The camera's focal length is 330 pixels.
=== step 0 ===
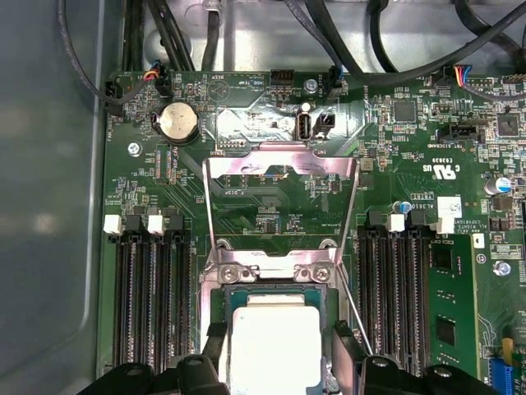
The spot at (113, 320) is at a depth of 16.3 cm.
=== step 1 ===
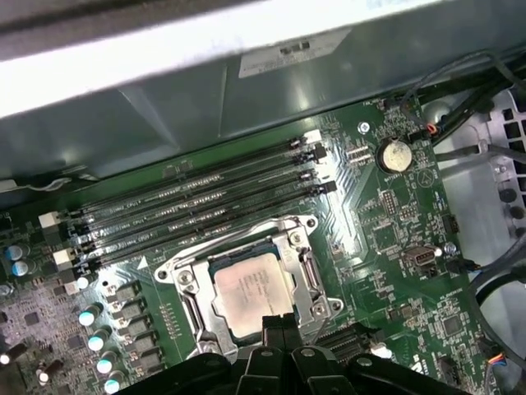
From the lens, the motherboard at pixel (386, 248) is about 21.3 cm away.
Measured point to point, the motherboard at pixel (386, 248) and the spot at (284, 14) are 19.1 cm apart.
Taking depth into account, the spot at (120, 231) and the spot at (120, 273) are 2.4 cm apart.
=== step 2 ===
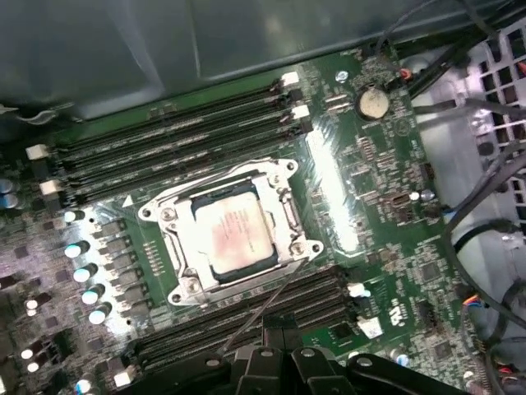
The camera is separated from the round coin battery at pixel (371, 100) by 21.3 cm.
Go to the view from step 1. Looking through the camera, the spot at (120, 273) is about 18.7 cm away.
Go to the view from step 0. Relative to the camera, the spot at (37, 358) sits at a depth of 12.4 cm.
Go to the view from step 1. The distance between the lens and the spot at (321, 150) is 18.7 cm.
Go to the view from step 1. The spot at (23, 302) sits 18.0 cm from the camera.
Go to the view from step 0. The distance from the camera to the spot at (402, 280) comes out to 16.6 cm.
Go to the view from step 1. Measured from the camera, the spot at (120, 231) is 18.5 cm away.
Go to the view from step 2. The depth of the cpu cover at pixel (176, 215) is 19.8 cm.
